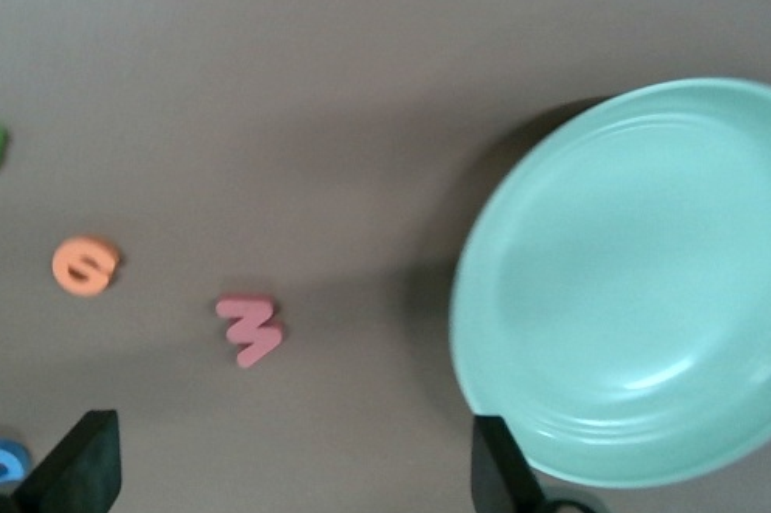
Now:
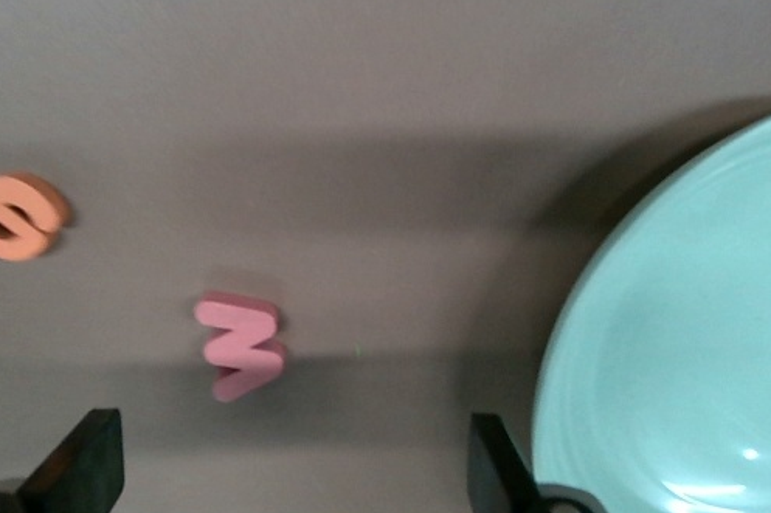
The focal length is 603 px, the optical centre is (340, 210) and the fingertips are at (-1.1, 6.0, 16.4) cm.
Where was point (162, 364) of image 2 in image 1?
[198, 349]
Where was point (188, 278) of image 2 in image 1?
[207, 287]
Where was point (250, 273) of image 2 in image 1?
[249, 276]
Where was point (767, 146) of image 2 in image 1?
[585, 133]
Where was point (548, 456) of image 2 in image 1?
[463, 370]
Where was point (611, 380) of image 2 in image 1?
[505, 304]
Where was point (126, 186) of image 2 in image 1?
[156, 232]
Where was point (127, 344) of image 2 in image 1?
[173, 339]
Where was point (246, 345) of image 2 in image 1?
[254, 326]
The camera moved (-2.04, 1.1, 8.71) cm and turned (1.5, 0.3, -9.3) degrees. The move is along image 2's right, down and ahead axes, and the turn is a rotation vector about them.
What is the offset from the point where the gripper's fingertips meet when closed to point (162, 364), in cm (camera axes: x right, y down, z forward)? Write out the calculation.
In image 1: (198, 349)
Lens distortion: small
With the camera's turn undone = (198, 349) rotated by (-1.5, -0.3, 9.3) degrees = (172, 341)
Parallax in y = 341 − 364 = -23 px
Pixels from centre = 341 − 210 = 131 px
Depth = (focal length × move down − pixels from centre × move ahead) / parallax = (603 × 1.1 − 131 × 8.71) / (-23) = (663.3 − 1141.01) / (-23) = -477.71 / (-23) = 20.8 cm
Right of the camera = (x − centre x) × depth / focal length = (162 − 340) × 20.8 / 603 = -6.1 cm
Down from the camera = (y − centre y) × depth / focal length = (364 − 210) × 20.8 / 603 = 5.3 cm
Offset = (right, down, depth) − fingertips = (-6.1, 5.3, 20.8) − (-1.1, 6.0, 16.4) = (-5.0, -0.7, 4.4) cm
Is that point where the fingertips would close? no
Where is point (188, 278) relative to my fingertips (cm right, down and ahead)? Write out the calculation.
In image 1: (207, 287)
Lens distortion: small
With the camera's turn undone = (207, 287) rotated by (-1.5, -0.3, 9.3) degrees = (191, 280)
Parallax in x = 191 − 188 = 3 px, too small to triangulate
Estimated depth ≈ 19.1 cm
Right of the camera = (x − centre x) × depth / focal length = (188 − 340) × 19.1 / 603 = -4.8 cm
Down from the camera = (y − centre y) × depth / focal length = (278 − 210) × 19.1 / 603 = 2.2 cm
Offset = (right, down, depth) − fingertips = (-4.8, 2.2, 19.1) − (-1.1, 6.0, 16.4) = (-3.7, -3.8, 2.7) cm
Is that point where the fingertips would close? no
